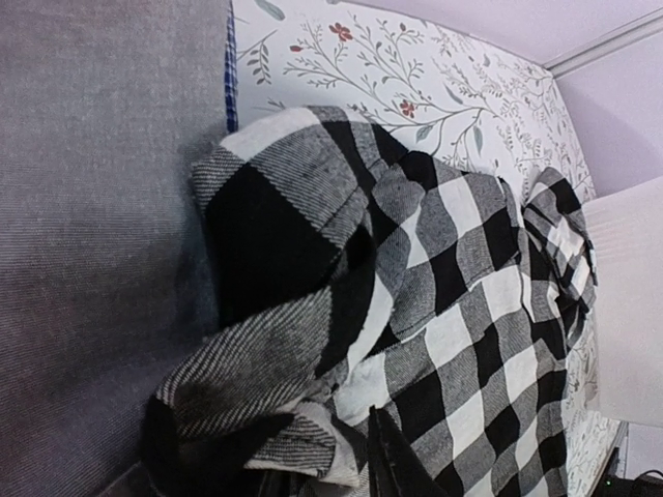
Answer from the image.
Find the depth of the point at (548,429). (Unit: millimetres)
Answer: The depth is 276mm.
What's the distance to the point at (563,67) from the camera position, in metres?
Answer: Approximately 0.503m.
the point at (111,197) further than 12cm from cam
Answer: no
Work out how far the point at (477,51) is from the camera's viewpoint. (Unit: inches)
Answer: 13.3in, roughly.
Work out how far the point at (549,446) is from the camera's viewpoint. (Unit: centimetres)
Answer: The point at (549,446) sits about 27.1cm away.
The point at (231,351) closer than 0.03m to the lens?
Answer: no
